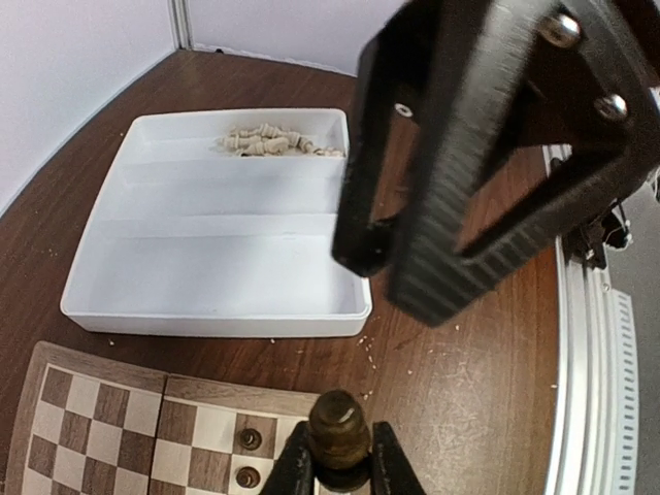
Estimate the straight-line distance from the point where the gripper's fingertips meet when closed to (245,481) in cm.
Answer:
15.9

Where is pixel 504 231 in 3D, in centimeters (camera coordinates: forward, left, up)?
(6.6, -3.4, 0.5)

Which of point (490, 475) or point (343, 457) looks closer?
point (343, 457)

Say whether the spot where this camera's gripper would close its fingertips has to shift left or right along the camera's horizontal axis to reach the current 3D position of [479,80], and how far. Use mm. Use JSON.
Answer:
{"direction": "right", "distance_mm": 22}

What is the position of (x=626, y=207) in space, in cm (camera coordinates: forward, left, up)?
(43.7, -47.5, 8.2)

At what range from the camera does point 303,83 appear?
505 mm

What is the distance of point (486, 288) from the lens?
0.220ft

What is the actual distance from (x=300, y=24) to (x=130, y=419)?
641 millimetres

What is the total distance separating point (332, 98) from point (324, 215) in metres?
0.258

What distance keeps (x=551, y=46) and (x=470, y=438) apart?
28.6cm

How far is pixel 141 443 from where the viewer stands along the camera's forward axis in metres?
0.201

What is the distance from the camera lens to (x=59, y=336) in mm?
255

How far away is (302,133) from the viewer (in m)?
0.420

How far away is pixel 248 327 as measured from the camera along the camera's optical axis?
10.37 inches

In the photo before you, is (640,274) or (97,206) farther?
(640,274)

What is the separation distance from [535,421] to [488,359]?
3.05 inches

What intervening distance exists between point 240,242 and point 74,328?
0.624 feet

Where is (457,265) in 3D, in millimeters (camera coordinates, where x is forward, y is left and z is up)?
(64, -22, -2)

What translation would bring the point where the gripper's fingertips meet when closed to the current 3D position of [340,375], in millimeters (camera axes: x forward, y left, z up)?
(181, 0, -44)

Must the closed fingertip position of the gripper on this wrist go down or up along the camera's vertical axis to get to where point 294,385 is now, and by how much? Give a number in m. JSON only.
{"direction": "down", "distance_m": 0.050}

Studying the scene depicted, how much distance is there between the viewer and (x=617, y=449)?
0.238 m

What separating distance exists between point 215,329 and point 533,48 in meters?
0.269

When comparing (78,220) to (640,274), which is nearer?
(78,220)

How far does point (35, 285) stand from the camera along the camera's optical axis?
0.911ft

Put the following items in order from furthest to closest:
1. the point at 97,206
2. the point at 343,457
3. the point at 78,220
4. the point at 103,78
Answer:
1. the point at 103,78
2. the point at 78,220
3. the point at 97,206
4. the point at 343,457

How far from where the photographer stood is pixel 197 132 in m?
0.400

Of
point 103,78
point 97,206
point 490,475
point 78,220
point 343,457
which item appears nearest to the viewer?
point 343,457
